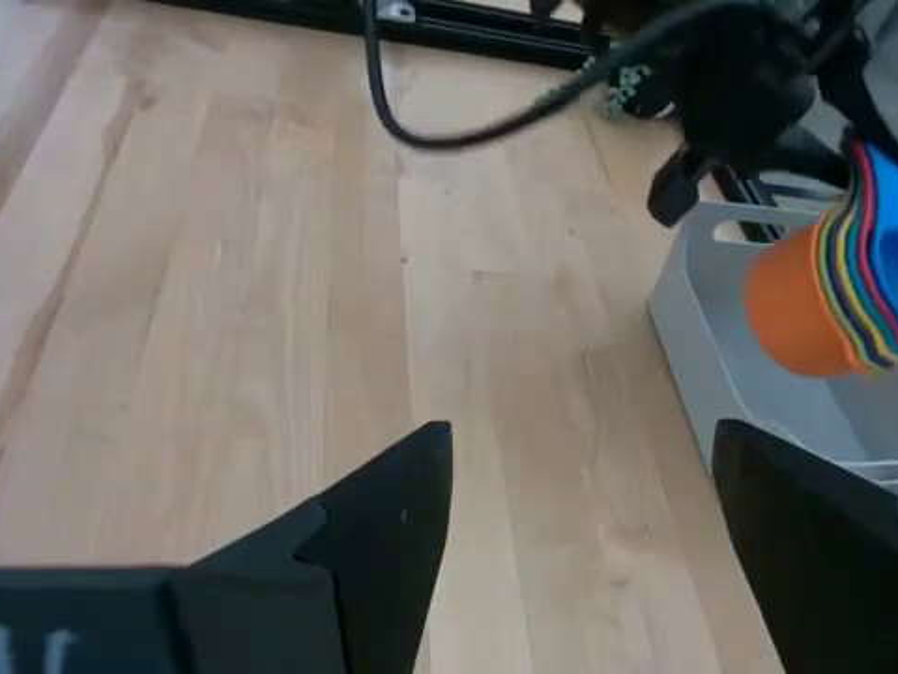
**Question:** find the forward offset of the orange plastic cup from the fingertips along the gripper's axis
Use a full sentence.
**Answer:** Along where the gripper points, the separation between its tips and the orange plastic cup is 19.6 cm.

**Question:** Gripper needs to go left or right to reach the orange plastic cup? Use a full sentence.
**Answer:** In this image, the orange plastic cup sits on the gripper's right.

